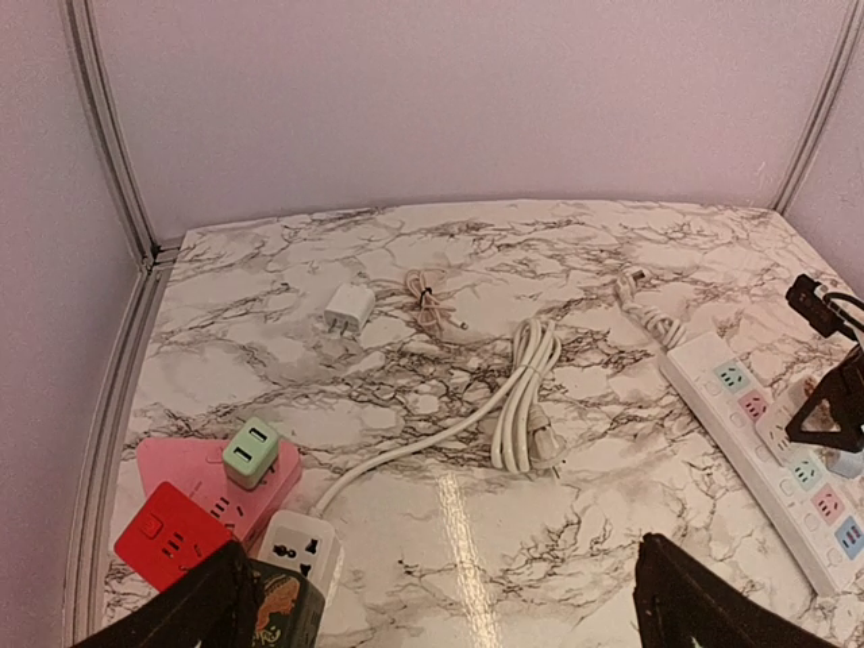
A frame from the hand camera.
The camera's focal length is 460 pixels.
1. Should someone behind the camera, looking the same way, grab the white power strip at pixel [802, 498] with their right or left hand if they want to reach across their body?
left
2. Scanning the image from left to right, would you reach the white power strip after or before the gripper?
after
